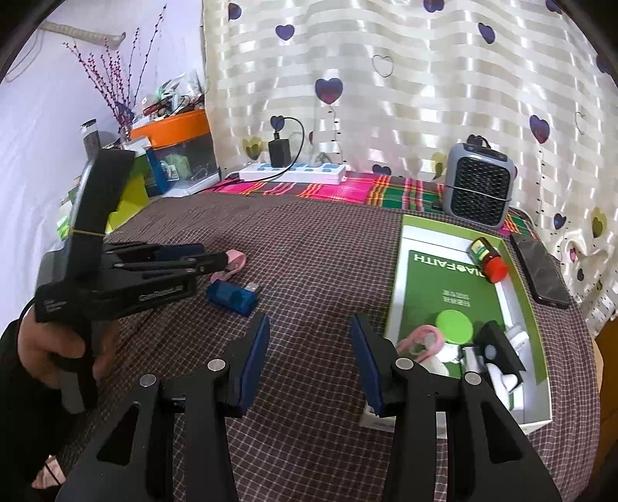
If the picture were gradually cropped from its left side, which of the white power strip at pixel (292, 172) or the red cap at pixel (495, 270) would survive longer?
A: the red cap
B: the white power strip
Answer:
A: the red cap
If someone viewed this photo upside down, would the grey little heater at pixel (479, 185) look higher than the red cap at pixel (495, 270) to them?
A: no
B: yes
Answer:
A: no
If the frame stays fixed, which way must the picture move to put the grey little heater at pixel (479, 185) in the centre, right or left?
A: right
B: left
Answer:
B: left
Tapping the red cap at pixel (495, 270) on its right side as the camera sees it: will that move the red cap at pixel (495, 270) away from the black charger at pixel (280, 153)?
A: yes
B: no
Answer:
B: no
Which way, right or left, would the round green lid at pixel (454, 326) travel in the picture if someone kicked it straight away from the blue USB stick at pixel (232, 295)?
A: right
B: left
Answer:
A: right
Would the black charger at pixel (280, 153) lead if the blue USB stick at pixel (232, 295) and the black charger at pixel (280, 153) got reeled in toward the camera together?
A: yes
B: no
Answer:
B: no
